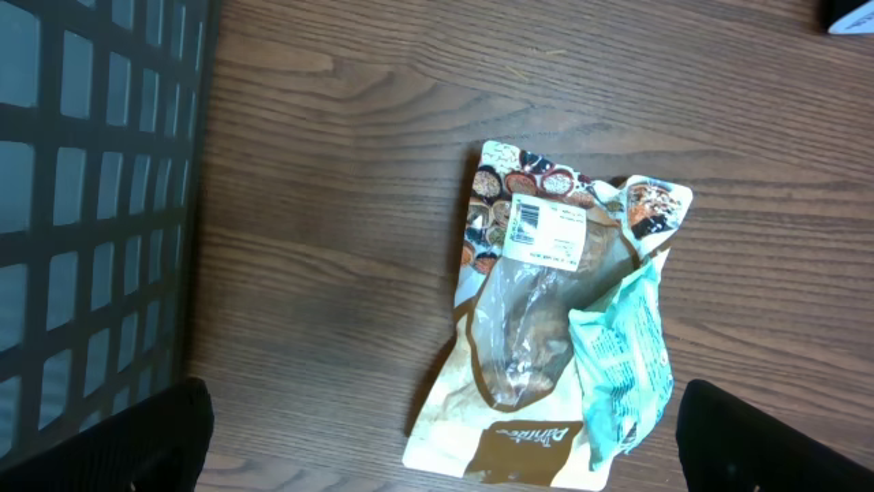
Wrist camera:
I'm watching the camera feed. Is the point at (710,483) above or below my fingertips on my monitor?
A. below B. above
A
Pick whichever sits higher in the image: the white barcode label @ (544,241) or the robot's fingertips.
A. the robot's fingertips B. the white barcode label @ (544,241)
B
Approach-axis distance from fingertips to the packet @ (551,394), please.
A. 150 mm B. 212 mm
A
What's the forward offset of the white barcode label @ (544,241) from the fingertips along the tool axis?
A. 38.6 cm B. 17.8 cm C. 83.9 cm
B
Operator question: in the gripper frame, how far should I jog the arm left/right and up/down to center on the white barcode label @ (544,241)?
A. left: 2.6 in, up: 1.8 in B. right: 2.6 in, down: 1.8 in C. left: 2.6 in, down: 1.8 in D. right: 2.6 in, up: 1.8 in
B
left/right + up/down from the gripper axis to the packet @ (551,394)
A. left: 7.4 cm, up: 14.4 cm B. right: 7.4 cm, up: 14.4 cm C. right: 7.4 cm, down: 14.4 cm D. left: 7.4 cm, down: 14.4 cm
C
